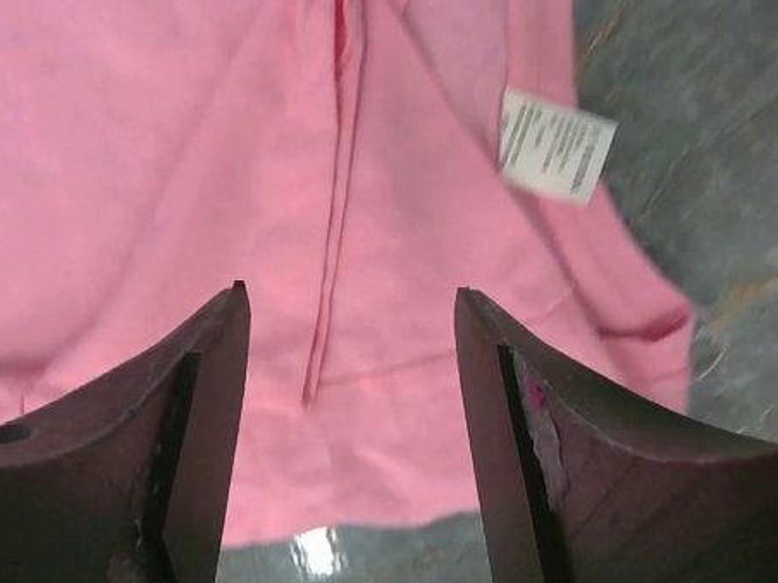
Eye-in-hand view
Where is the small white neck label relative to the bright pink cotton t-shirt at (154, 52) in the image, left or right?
right
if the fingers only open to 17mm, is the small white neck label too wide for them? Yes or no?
yes
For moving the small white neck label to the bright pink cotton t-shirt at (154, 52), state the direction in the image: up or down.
up
